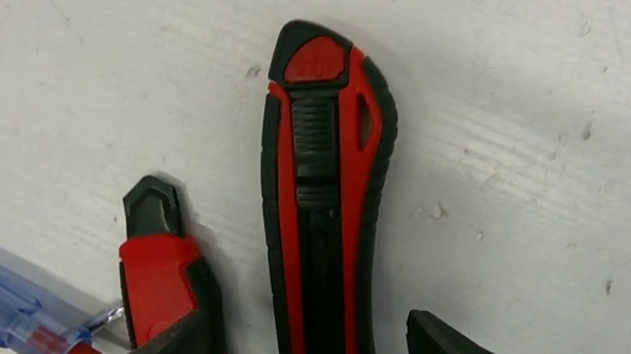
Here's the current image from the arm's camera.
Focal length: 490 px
Looking down the gripper's axis, how far ahead of the tips is the red-and-black utility knife near (330, 119)?
a: 3.8 cm
b: 7.0 cm
c: 24.0 cm
d: 13.0 cm
-> a
How far do I need to slide sideways to line up with the red-and-black utility knife near (330, 119)?
-> 0.7 cm right.
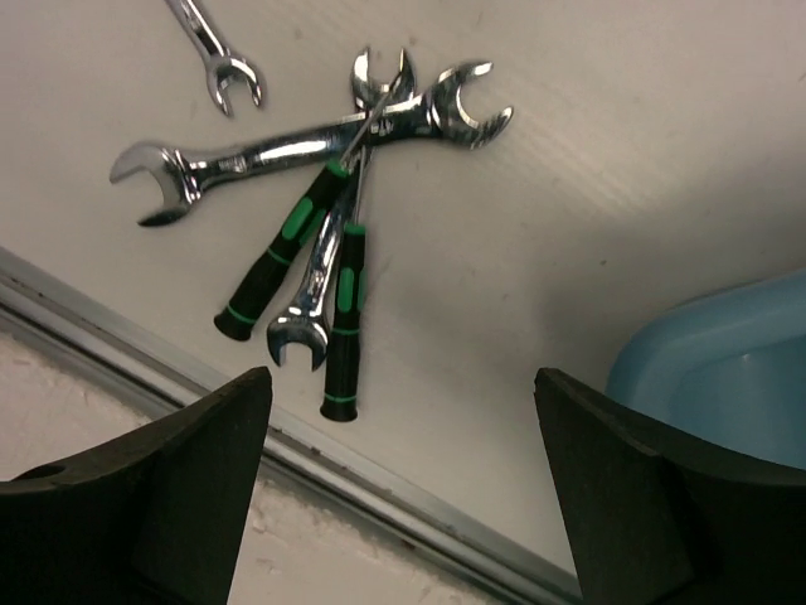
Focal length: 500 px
Looking down the gripper's axis, how far ahead of the tips is the small silver open-end wrench near (224, 66)?
a: 22.0 cm
b: 34.0 cm
c: 14.2 cm
-> c
How far do I need to slide sideways to line up with the long silver wrench near (435, 114)?
-> 1.4 cm right.
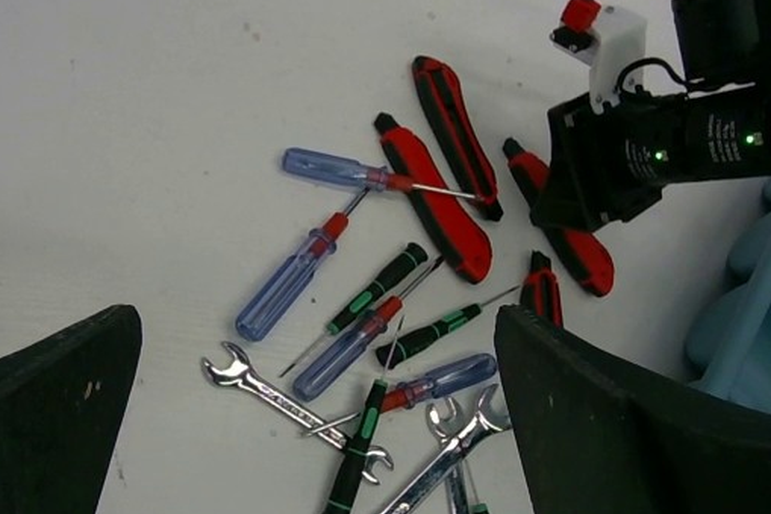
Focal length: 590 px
Looking down the gripper's axis, how far ahead of the tips is the black-and-green screwdriver near (414, 257)?
a: 20.0 cm
b: 42.5 cm
-> a
How far do I need to slide sideways to line up with the black-and-green screwdriver near (414, 257)?
a: 6.4 cm left
b: 6.4 cm right
-> b
